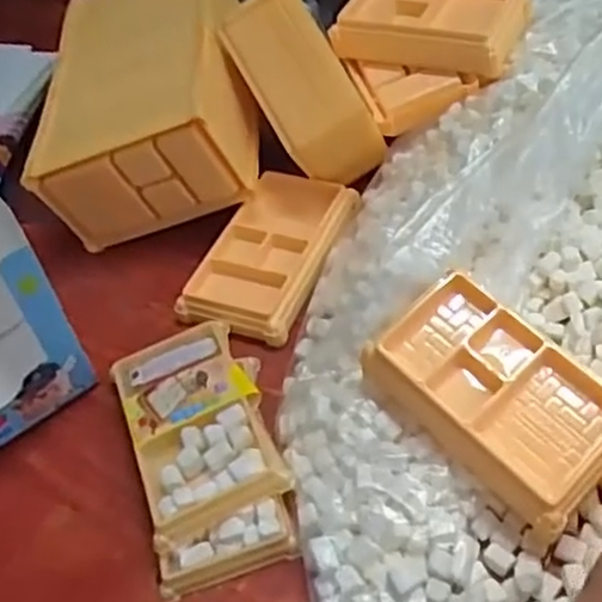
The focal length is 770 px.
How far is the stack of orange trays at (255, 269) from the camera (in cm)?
55.0
